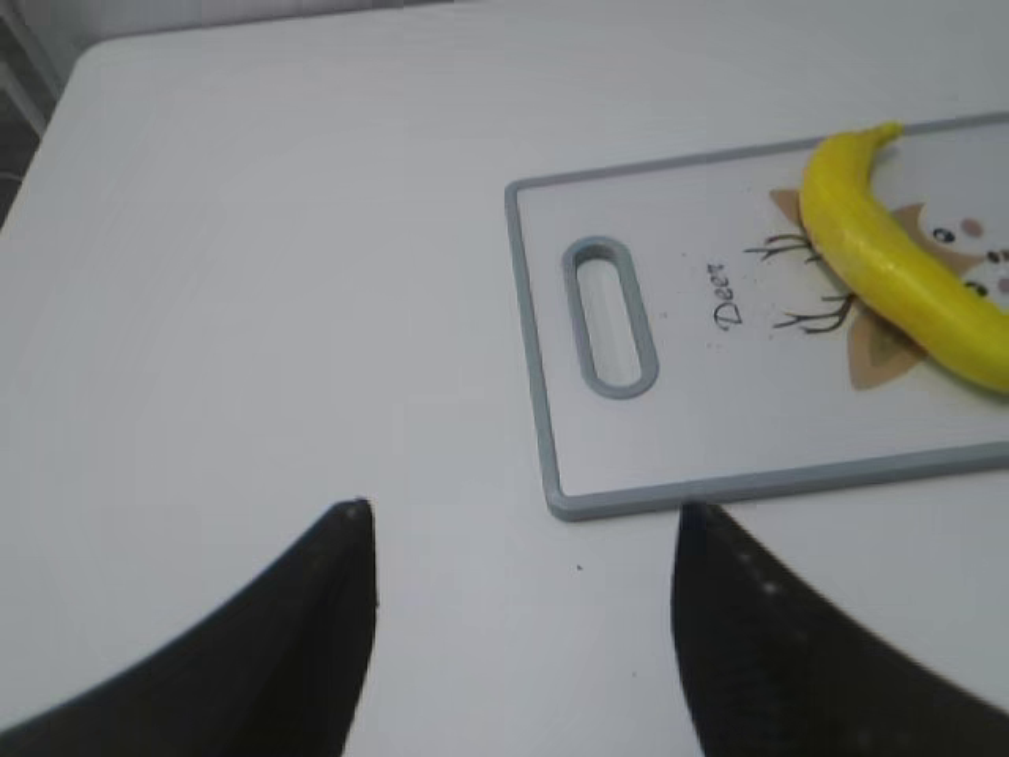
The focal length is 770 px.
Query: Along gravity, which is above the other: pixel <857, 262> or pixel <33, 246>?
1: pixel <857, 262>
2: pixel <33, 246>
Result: 1
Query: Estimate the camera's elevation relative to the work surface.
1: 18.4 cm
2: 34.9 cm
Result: 2
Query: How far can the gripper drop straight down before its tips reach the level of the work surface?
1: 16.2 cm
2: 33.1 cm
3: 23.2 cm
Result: 3
